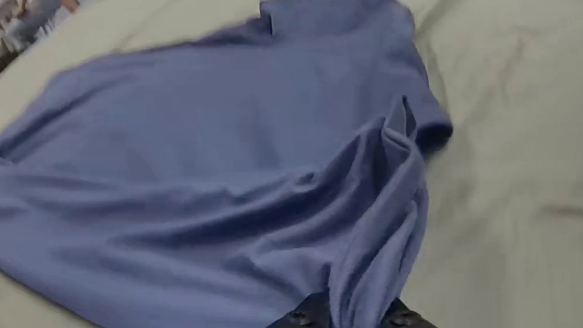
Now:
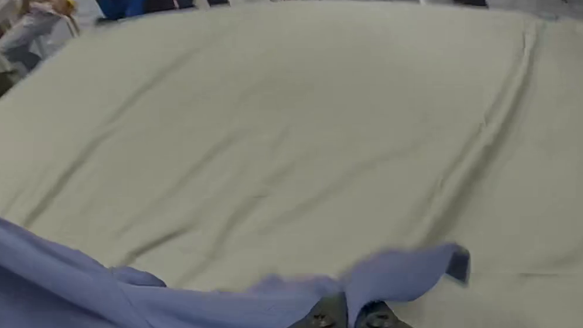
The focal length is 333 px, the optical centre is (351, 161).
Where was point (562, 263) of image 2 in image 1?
[536, 33]
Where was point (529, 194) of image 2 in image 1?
[503, 5]
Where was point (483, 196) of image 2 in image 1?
[467, 5]
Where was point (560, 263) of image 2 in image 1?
[534, 33]
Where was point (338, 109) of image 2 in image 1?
out of view
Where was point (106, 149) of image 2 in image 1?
[154, 32]
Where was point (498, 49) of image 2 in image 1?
out of view
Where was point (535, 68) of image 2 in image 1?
out of view
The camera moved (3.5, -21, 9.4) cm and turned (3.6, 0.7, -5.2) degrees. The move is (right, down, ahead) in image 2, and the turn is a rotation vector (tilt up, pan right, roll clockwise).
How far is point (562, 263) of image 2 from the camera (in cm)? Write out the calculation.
Match in image 1: (536, 33)
Lens distortion: too large to triangulate
Depth by eye: about 26.6 cm
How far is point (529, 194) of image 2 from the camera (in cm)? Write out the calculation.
Match in image 1: (503, 5)
Lens distortion: too large to triangulate
Depth by eye: about 32.9 cm
